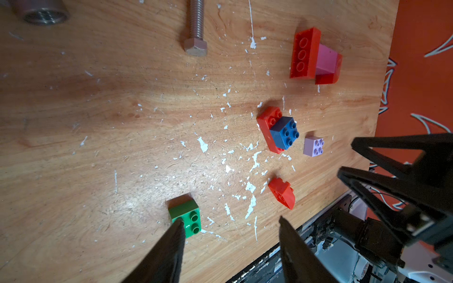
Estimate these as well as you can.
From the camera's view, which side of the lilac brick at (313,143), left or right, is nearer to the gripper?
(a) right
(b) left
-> b
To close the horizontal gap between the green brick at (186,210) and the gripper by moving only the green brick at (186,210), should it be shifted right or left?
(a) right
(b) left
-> a
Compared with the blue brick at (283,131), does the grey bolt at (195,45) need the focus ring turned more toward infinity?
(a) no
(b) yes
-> a
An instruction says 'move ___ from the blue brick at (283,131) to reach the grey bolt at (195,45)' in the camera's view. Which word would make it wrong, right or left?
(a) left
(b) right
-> b
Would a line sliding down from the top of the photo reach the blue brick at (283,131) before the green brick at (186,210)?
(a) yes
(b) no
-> a
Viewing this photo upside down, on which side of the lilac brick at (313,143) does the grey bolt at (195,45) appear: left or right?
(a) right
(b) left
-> a
